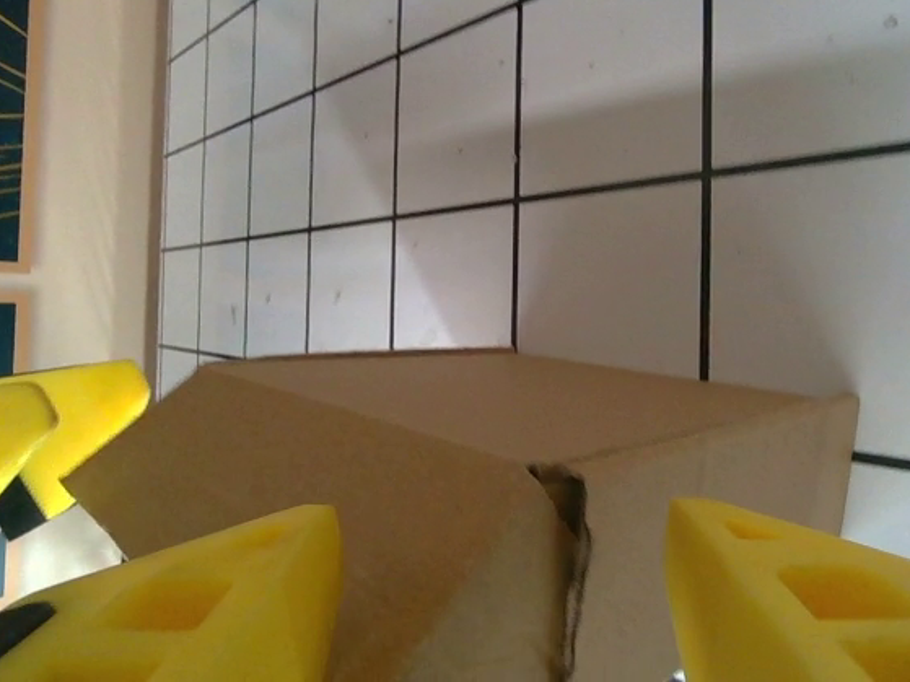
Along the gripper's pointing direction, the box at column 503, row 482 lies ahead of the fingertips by 1.3 centimeters.
